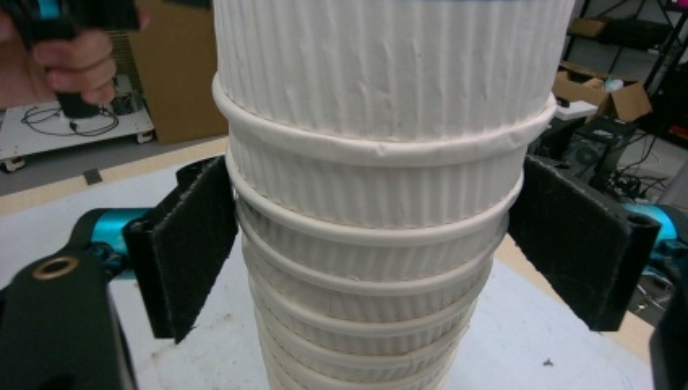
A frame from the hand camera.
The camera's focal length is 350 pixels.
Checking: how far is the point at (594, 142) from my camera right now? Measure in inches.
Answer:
55.8in
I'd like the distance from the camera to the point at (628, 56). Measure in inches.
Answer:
95.7in
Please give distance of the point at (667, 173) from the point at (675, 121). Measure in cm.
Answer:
61.9cm
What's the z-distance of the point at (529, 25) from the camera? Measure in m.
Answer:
0.051m
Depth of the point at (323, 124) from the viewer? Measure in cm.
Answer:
5.6cm
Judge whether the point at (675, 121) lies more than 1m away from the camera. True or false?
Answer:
true
